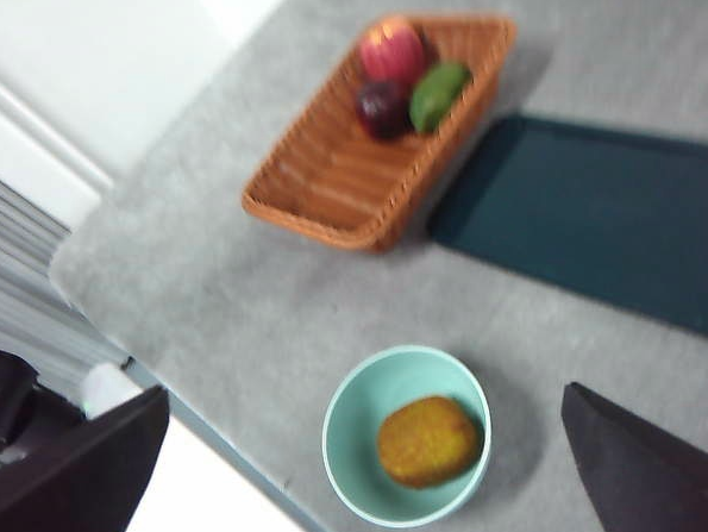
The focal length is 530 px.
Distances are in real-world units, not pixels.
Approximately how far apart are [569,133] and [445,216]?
134 millimetres

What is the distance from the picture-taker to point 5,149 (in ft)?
4.171

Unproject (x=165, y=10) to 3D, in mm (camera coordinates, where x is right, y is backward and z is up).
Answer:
(-478, -1392, 652)

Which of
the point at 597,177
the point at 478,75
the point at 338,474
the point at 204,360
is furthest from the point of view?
the point at 204,360

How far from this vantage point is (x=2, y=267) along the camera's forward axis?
133.2 centimetres

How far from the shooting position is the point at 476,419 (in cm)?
37.4

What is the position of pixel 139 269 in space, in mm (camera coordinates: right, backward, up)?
(-265, -674, -5)

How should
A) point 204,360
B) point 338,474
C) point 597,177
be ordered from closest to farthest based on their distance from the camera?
point 338,474
point 597,177
point 204,360

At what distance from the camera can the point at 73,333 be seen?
1523mm

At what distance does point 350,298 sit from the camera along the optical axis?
507mm

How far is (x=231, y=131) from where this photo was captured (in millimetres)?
752

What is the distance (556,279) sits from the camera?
0.422 metres

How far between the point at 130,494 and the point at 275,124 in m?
0.652

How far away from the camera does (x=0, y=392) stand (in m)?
0.473

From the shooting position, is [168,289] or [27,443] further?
[168,289]

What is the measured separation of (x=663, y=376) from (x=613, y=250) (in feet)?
0.341

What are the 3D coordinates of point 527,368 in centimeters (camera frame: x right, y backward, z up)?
(13.0, -40.0, -7.7)

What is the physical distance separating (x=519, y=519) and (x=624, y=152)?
308 mm

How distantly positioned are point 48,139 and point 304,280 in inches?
43.13

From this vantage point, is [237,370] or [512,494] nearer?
[512,494]

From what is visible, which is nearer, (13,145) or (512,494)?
(512,494)

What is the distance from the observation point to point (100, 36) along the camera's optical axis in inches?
52.24

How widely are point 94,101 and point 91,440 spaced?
1490 millimetres
